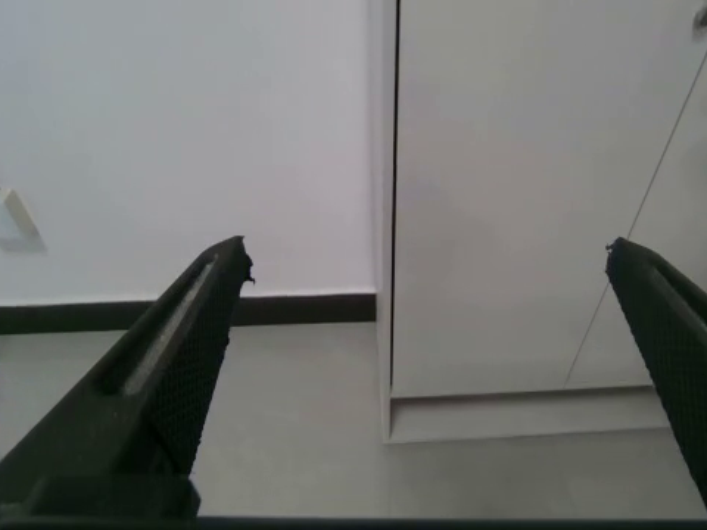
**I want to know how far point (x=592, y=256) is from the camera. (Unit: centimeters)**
46.8 cm

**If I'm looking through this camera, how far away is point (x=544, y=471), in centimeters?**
67.6 cm

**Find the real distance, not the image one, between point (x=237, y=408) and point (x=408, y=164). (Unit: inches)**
20.8 in

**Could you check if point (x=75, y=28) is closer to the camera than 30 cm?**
nope

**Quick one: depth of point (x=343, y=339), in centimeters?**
83.7 cm

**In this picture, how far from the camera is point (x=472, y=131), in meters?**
0.378 m

